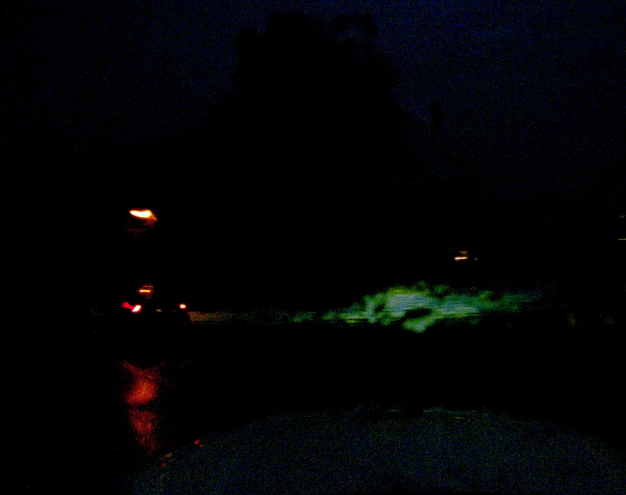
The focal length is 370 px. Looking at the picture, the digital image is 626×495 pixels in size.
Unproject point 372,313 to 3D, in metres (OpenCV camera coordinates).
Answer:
(2.10, 2.22, 12.52)

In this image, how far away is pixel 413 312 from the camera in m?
11.8

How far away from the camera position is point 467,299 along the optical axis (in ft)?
43.0

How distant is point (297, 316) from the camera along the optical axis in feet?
46.9

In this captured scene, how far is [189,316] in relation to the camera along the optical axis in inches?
460

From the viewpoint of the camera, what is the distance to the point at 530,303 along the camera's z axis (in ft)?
38.4

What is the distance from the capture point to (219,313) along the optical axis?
1918cm

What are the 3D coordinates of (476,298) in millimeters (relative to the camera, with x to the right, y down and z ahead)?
(6203, 1891, 13167)

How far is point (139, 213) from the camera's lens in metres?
25.6

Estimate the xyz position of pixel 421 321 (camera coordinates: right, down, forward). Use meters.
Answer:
(3.51, 2.35, 11.41)

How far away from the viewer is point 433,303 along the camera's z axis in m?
13.4

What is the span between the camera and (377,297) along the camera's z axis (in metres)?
15.9
